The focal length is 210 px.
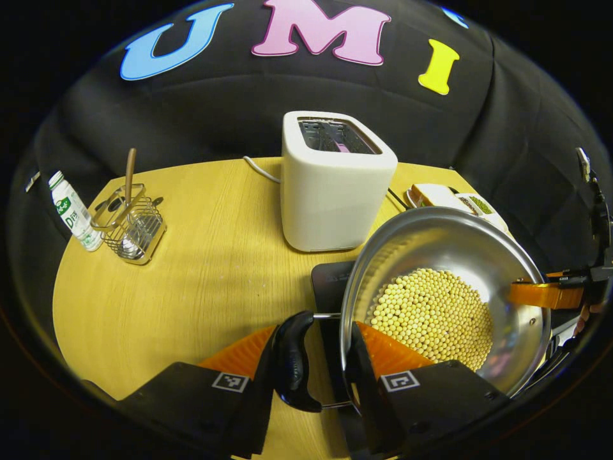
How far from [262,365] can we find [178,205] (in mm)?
398

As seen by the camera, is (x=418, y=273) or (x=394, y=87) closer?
(x=418, y=273)

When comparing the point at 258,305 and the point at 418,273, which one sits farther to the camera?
the point at 258,305

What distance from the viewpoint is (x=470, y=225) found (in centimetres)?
18.4

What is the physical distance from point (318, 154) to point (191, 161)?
1.807 ft

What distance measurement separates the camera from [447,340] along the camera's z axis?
147 mm

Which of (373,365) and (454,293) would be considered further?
(454,293)

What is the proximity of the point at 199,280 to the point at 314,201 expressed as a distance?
0.671 feet

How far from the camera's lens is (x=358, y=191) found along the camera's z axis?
214 mm

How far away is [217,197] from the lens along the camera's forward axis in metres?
0.39

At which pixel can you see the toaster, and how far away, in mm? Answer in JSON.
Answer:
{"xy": [334, 182], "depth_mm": 201}

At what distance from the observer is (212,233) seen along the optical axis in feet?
1.06

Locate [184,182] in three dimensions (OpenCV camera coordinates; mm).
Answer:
(-294, -130, 423)

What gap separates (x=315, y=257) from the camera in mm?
305

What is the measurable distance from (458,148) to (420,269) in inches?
33.01

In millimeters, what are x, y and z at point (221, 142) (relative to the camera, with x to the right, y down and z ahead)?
(-259, -297, 530)

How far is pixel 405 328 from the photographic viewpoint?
0.16 meters

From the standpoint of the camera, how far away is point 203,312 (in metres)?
0.23
